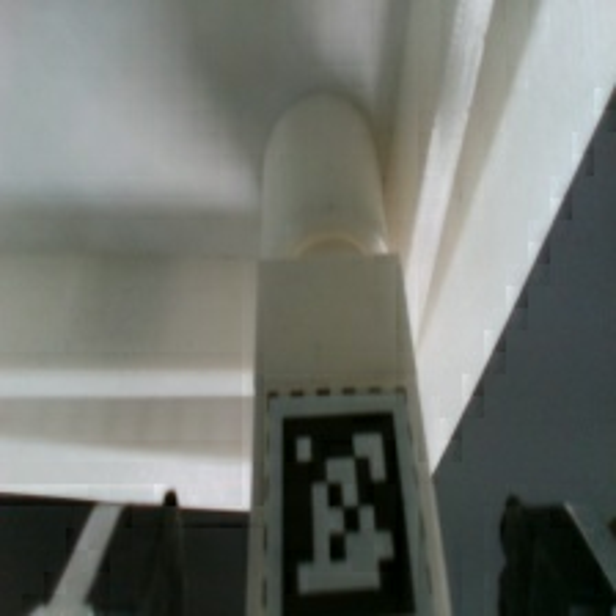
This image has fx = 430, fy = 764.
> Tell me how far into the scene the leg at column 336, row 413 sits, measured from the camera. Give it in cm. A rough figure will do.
I'd say 8cm.
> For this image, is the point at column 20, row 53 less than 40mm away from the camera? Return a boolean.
False
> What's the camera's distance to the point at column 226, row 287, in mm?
The depth is 139mm.
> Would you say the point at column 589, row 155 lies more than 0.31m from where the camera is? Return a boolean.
False
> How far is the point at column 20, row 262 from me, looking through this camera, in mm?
Somewhere near 136mm.
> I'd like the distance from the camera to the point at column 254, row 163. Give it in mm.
Its depth is about 125mm.
